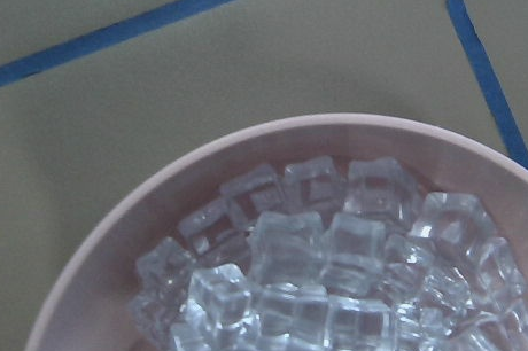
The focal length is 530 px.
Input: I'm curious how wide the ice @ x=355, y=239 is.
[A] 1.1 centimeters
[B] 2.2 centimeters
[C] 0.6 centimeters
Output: [B] 2.2 centimeters
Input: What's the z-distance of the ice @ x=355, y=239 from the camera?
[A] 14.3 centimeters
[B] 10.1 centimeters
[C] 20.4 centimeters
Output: [C] 20.4 centimeters
